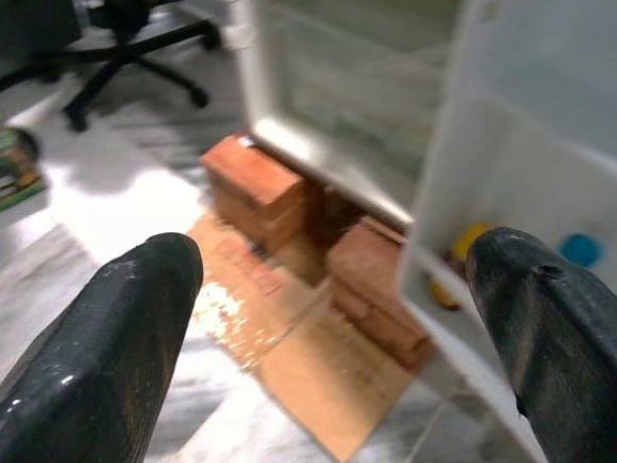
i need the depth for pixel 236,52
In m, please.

~0.732 m

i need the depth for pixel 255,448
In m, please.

~0.755 m

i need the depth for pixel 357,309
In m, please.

~0.814 m

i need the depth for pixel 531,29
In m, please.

~0.313 m

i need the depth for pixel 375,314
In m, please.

~0.779 m

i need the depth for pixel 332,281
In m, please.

~0.816 m

